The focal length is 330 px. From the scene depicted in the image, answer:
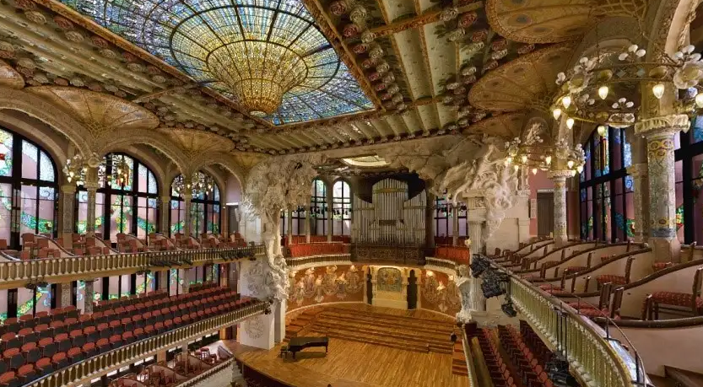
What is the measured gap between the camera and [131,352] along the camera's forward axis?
10.6 metres

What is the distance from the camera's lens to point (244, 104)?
7.09 meters

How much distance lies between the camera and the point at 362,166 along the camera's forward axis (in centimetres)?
2061

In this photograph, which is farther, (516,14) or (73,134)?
(73,134)

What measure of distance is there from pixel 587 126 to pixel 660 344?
1018 centimetres

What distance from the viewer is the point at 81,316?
1075 centimetres

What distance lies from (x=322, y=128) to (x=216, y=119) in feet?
12.3

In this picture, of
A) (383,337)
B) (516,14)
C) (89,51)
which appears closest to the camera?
(516,14)

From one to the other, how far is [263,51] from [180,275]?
14.1 metres

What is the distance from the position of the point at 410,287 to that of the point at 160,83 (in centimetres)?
1682

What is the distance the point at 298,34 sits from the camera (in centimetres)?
657

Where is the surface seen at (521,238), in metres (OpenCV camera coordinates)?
(6.46, 1.72, 12.09)

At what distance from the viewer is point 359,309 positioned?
19.9m

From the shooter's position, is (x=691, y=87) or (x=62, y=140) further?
(x=62, y=140)

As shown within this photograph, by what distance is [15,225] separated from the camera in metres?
11.9

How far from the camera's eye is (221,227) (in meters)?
19.5

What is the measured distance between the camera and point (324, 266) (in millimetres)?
21260

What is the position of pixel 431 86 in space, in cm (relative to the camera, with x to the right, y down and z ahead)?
(212, -275, 870)

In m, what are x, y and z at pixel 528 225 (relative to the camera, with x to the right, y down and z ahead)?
(6.76, 1.25, 12.19)

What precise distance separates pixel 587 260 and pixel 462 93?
5.11 metres

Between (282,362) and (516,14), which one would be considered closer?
(516,14)

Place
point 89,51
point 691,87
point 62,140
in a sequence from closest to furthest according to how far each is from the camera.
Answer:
point 691,87, point 89,51, point 62,140

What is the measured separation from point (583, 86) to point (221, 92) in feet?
28.4
